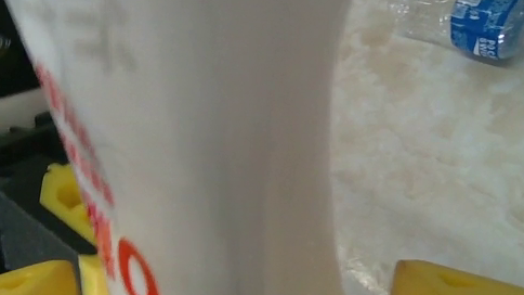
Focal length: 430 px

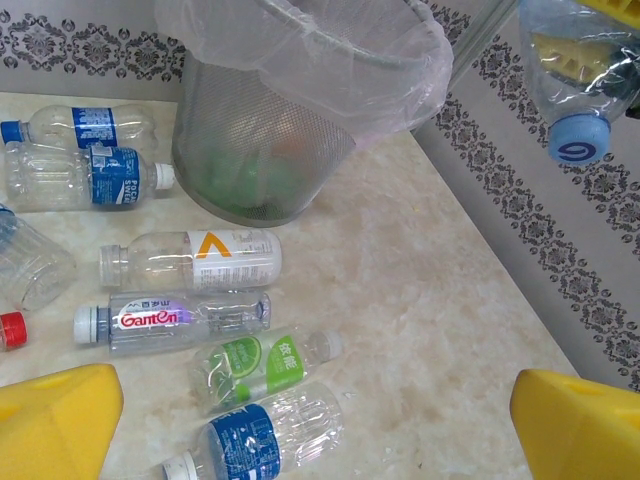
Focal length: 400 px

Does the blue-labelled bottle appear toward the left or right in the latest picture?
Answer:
Left.
